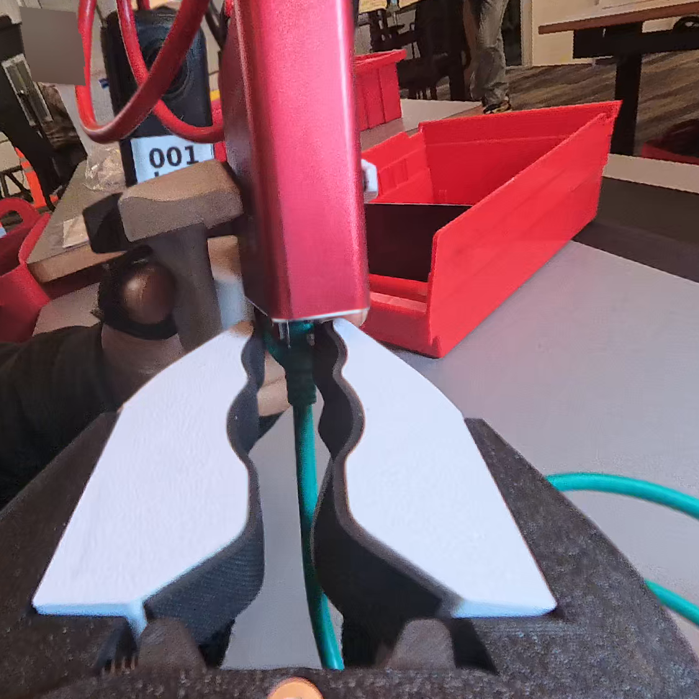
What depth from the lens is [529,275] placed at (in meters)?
0.45

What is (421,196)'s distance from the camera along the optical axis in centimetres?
61.3

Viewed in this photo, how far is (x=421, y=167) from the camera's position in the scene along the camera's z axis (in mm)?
605

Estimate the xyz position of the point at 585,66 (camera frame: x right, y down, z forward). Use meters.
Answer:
(2.091, -2.578, 4.911)

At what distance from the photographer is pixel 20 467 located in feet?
1.03

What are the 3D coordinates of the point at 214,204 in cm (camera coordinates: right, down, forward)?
(-3.3, -3.4, 11.7)

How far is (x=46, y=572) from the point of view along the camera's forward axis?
0.06 m

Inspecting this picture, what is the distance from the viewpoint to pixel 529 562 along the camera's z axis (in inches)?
2.78

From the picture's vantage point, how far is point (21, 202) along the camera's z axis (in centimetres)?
99.4

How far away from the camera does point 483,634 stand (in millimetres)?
62

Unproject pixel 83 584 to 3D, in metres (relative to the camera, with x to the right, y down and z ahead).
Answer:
(-0.035, 0.031, 0.061)

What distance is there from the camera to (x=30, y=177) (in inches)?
168.17

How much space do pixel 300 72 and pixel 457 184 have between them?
0.54m
